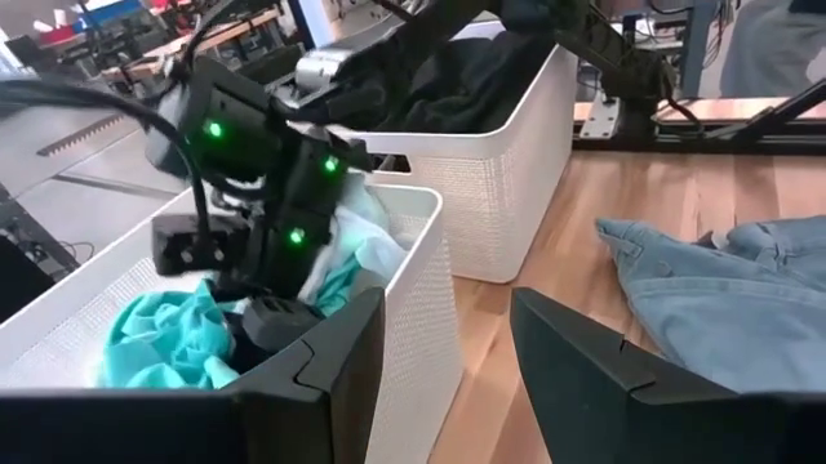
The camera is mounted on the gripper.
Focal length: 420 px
The blue-grey cloth seen at <727, 302>: still ahead of the fingertips after they advance 100 mm in the direction they face? Write 1 for yes and 0 for no.

1

How far laterally do the gripper fingers have to travel to be aligned with the blue-grey cloth seen at <727, 302>? Use a full sentence.

I need to move sideways to line up with the blue-grey cloth seen at <727, 302>, and the move is 278 mm to the right.

